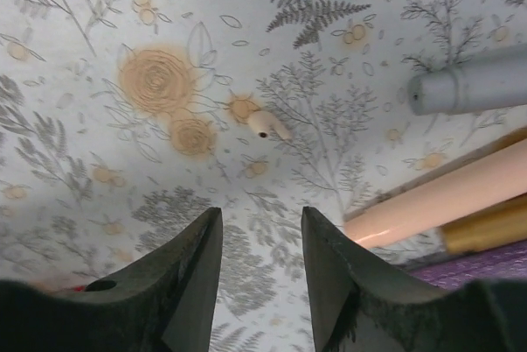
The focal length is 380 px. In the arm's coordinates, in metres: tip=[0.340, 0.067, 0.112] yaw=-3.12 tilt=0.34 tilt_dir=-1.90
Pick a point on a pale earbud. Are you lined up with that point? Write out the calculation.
Pale earbud: pixel (263, 122)
Where the gripper would land: (241, 106)
Gap right in the picture: about 0.014 m
Gap up in the picture: about -0.011 m
Picture right, in the arm's axes = (cos(yaw), sin(yaw)) = (cos(-3.12), sin(-3.12)) = (-1.000, -0.022)
Picture up, in the arm's axes = (-sin(yaw), cos(yaw)) = (0.022, -1.000)
Move = gap right * picture right + gap up * picture up = 0.014 * (-1.000, -0.022) + (-0.011) * (0.022, -1.000) = (-0.014, 0.011) m
Target = tip + move = (0.340, 0.067) + (-0.014, 0.011) = (0.326, 0.078) m
Length of the move = sqrt((-0.014)^2 + 0.011^2) = 0.018 m
Lined up (within 0.02 m)? 0.018 < 0.02, so yes
